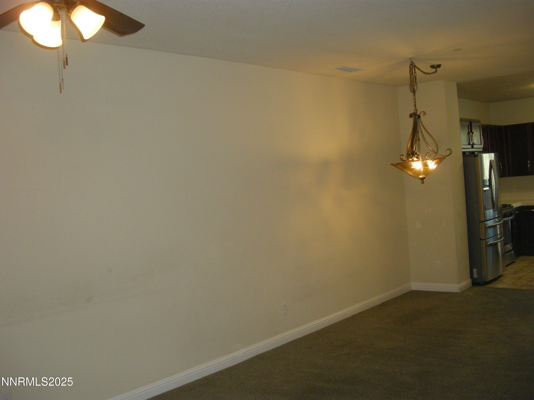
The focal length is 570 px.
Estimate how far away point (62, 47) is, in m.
2.184
